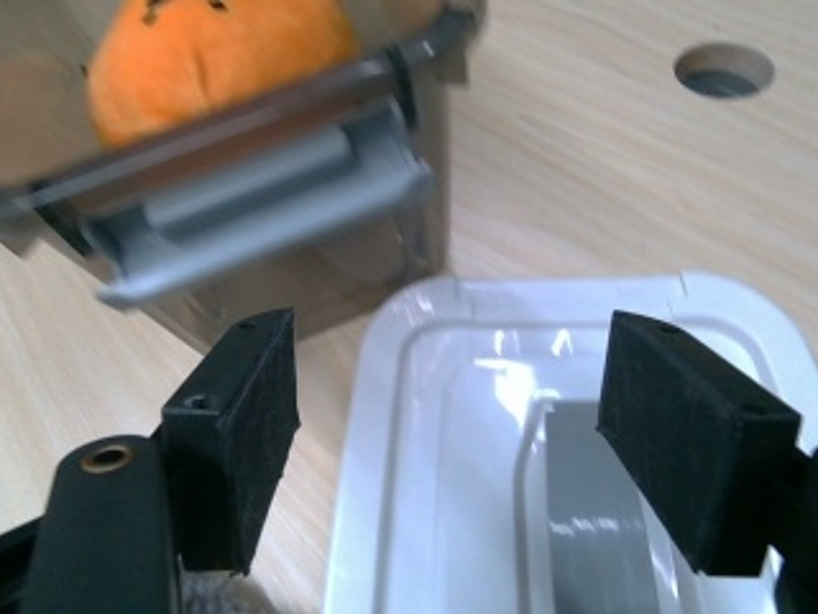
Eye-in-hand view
Input: I'd like to know which is nearer the camera: the orange plush toy at (190, 55) or the grey handle at (348, 172).
Output: The grey handle
Input: How long would the grey handle at (348, 172) be if I held it up to a ruler? No need to be exact. Don't use digits.
Output: Three inches
Input: Could you work out the distance between the orange plush toy at (190, 55) and the grey handle at (348, 172)? No need to be exact. Don't use digits.
Output: Four inches
